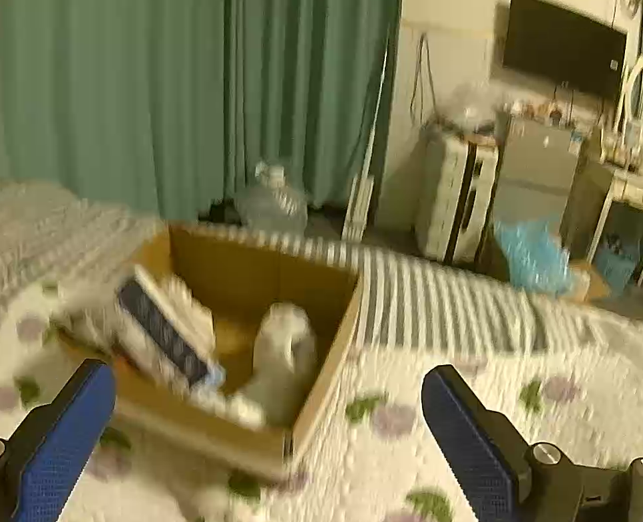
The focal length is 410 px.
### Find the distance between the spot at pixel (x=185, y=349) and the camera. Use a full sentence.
Looking through the camera, the spot at pixel (x=185, y=349) is about 0.31m away.

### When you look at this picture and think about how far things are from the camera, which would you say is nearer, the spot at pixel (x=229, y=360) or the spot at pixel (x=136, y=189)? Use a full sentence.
Out of the spot at pixel (x=229, y=360) and the spot at pixel (x=136, y=189), closest to the camera is the spot at pixel (x=229, y=360).

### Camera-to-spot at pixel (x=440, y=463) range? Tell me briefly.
The depth at the spot at pixel (x=440, y=463) is 0.34m.

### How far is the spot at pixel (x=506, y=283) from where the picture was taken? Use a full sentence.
The spot at pixel (x=506, y=283) has a depth from the camera of 1.50m.

